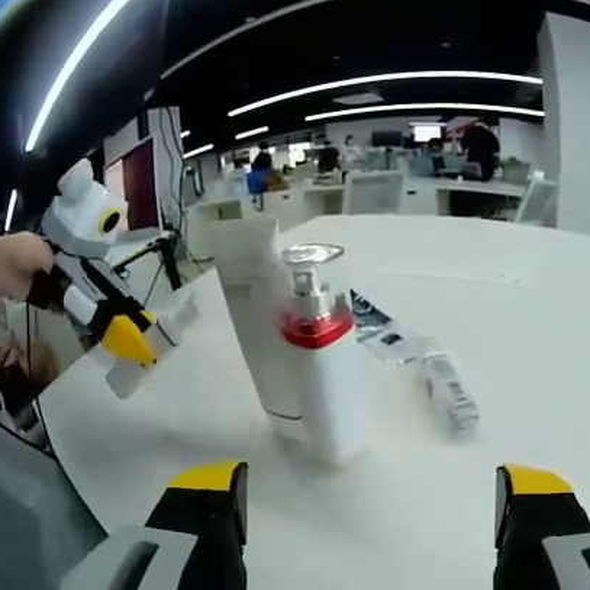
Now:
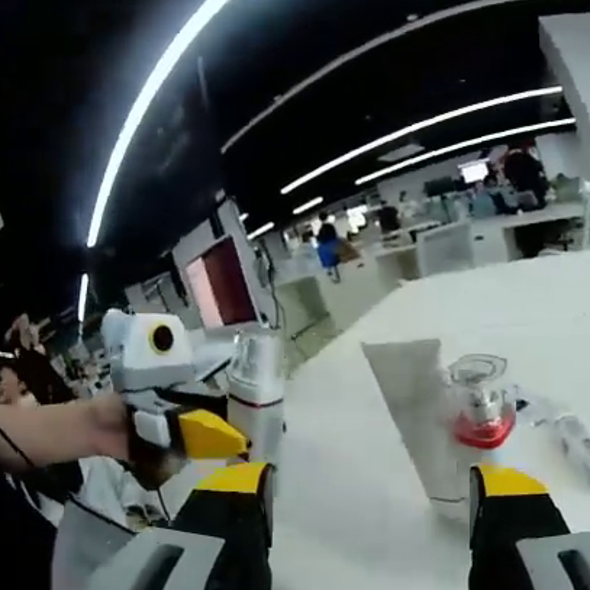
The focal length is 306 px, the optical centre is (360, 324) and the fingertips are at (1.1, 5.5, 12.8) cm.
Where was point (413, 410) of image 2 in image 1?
[248, 302]
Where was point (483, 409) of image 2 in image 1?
[310, 300]
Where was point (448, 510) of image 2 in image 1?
[286, 429]
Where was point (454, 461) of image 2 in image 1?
[285, 366]
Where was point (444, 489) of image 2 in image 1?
[282, 402]
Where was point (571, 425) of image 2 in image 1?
[440, 366]
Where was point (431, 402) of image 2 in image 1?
[265, 293]
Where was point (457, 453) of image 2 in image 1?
[285, 354]
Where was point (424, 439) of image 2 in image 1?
[258, 339]
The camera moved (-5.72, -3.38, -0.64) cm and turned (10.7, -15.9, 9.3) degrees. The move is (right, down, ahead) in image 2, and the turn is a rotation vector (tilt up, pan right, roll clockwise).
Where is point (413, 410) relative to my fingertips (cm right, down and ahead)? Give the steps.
Match in image 1: (248, 302)
Lens distortion: too large to triangulate
Estimated depth ≈ 21.2 cm
Right of the camera ≈ 3.8 cm
Down from the camera ≈ 6.2 cm
Offset = (right, down, depth) - fingertips = (3.8, 6.2, 21.2) - (1.1, 5.5, 12.8) = (2.7, 0.7, 8.4) cm
Would closing now pinch that exact spot? no
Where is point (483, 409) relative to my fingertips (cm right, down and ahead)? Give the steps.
Match in image 1: (310, 300)
Lens distortion: too large to triangulate
Estimated depth ≈ 17.6 cm
Right of the camera ≈ 7.7 cm
Down from the camera ≈ 5.4 cm
Offset = (right, down, depth) - fingertips = (7.7, 5.4, 17.6) - (1.1, 5.5, 12.8) = (6.6, -0.1, 4.8) cm
Would closing now pinch that exact spot? no
